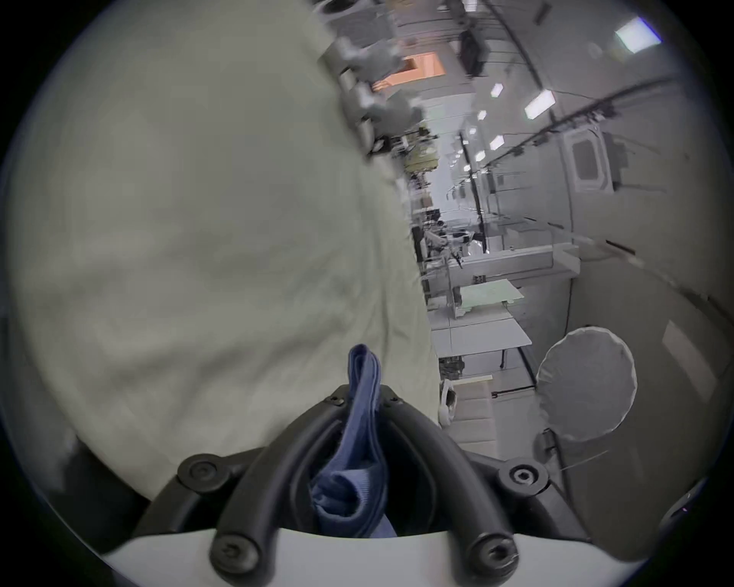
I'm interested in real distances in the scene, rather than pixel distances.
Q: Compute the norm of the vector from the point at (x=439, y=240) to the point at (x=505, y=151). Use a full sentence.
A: The estimated distance from the point at (x=505, y=151) to the point at (x=439, y=240) is 4.98 m.
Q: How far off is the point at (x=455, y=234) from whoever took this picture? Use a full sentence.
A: The point at (x=455, y=234) sits 3.97 m from the camera.
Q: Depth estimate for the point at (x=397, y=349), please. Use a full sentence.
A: The point at (x=397, y=349) lies at roughly 0.47 m from the camera.
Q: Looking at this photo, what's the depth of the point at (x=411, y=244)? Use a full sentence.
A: The depth of the point at (x=411, y=244) is 1.03 m.
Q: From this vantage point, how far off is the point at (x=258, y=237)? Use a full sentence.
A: By my estimate, the point at (x=258, y=237) is 0.14 m from the camera.
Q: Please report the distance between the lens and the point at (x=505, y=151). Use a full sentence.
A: The distance between the lens and the point at (x=505, y=151) is 5.19 m.
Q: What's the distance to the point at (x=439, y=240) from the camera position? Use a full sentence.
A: The point at (x=439, y=240) sits 4.07 m from the camera.
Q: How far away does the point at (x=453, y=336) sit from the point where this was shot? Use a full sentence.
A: The range from the camera to the point at (x=453, y=336) is 3.45 m.
